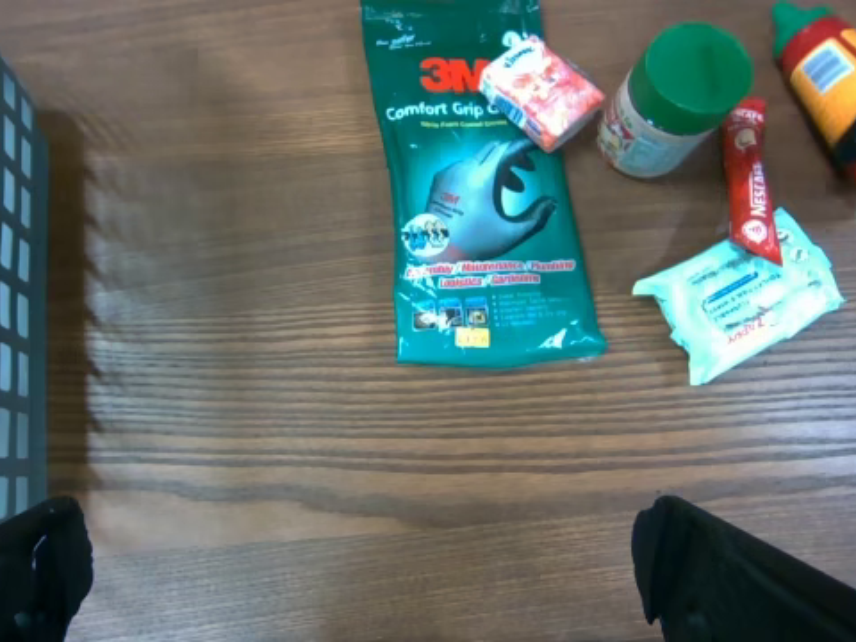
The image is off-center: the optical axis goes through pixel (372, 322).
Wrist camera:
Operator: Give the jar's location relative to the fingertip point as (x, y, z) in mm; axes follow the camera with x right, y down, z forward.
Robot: (192, -179, 251)
